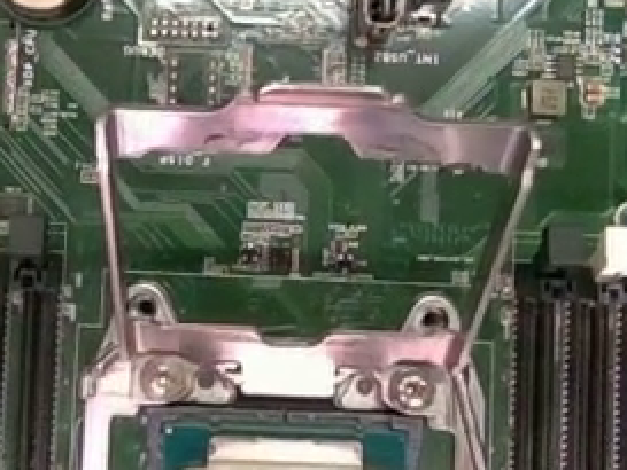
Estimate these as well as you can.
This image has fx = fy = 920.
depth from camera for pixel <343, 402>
17.3 cm
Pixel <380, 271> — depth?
17.9 cm
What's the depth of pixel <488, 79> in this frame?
18.2 cm
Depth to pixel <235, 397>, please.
17.1 cm
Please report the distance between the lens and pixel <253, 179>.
17.7 cm
